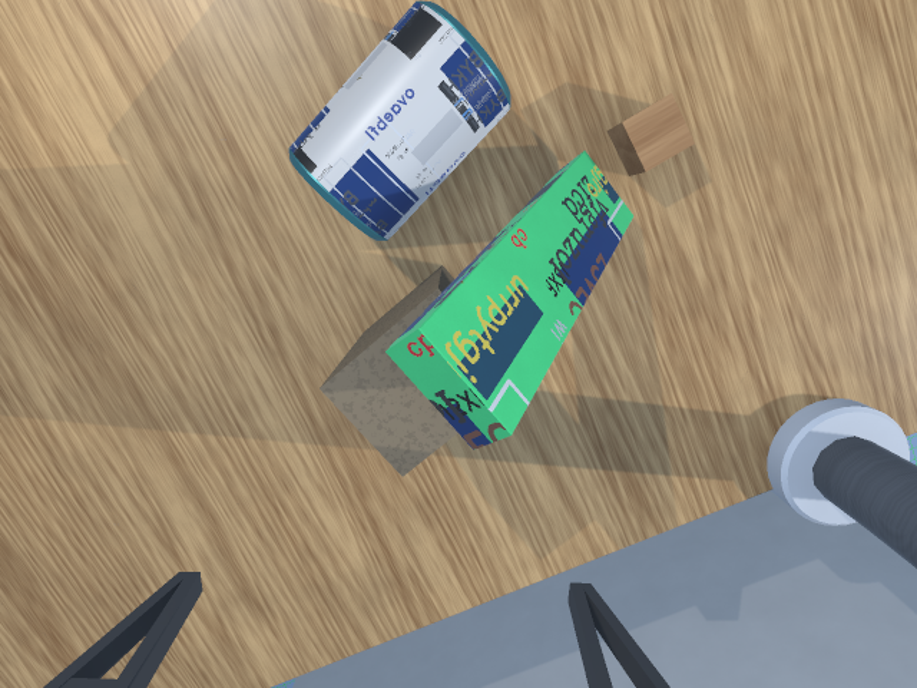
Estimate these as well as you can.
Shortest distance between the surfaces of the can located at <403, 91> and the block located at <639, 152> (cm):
6.6 centimeters
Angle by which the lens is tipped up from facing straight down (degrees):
13°
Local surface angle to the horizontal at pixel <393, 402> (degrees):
0°
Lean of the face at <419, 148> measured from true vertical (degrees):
59°
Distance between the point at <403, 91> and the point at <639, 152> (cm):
14.3 centimeters
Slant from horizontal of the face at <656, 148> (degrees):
0°
